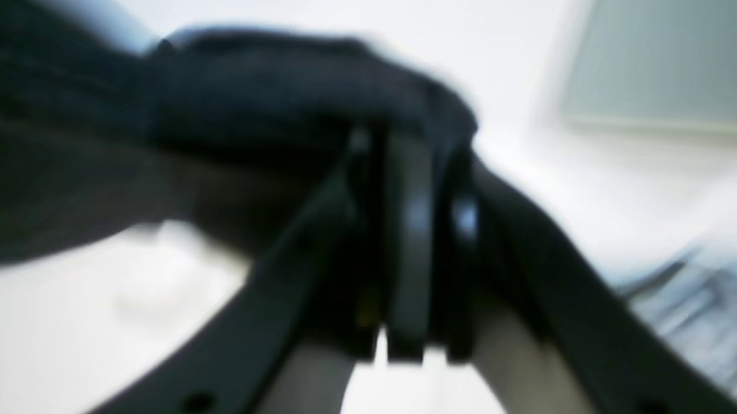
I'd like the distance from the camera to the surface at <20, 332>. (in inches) 13.4 inches
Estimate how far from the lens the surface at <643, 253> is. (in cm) 44.2 centimeters
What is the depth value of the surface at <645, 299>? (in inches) 16.4 inches
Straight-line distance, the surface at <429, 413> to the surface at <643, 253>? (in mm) 212 millimeters
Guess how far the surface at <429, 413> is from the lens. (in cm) 41.0 centimeters
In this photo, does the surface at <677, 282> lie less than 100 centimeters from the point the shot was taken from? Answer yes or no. Yes
